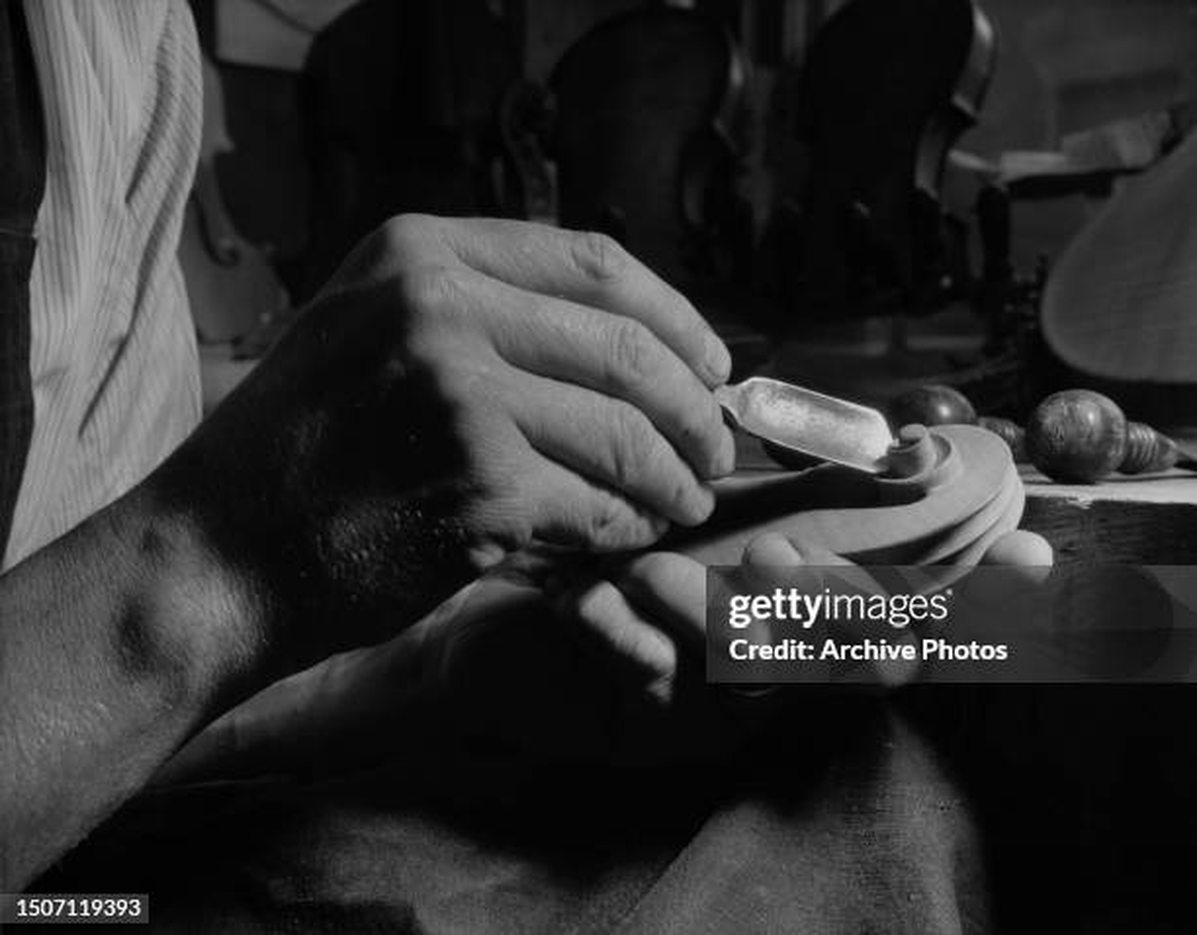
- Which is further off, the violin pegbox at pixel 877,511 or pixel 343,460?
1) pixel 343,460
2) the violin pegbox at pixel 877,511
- 2
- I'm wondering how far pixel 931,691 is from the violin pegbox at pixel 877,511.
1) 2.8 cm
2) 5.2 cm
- 2
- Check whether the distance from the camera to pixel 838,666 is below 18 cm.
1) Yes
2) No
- 2
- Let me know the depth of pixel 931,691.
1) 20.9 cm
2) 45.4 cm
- 2
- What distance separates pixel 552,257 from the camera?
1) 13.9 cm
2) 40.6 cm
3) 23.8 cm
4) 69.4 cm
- 2
